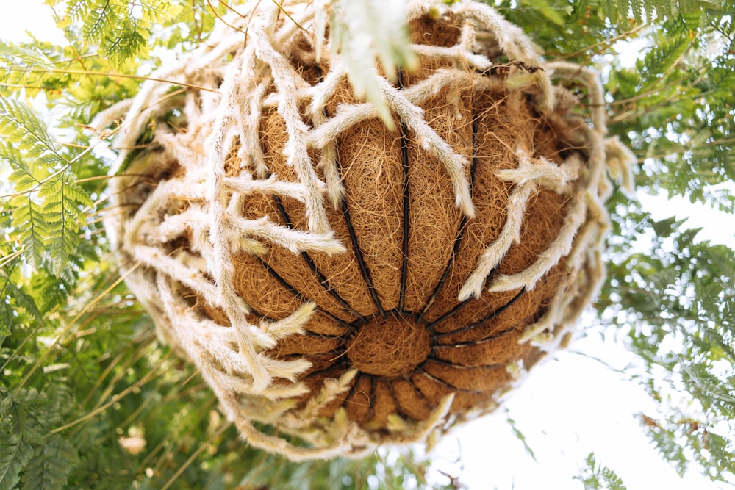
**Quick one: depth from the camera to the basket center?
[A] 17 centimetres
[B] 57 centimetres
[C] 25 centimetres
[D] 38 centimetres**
B

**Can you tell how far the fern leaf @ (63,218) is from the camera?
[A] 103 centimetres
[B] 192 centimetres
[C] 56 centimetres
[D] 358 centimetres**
C

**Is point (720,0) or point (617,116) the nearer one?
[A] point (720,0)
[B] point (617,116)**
A

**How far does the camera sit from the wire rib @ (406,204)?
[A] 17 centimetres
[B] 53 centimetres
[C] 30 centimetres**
B

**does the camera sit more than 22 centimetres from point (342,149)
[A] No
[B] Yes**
B

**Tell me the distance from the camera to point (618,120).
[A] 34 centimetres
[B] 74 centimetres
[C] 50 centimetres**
B

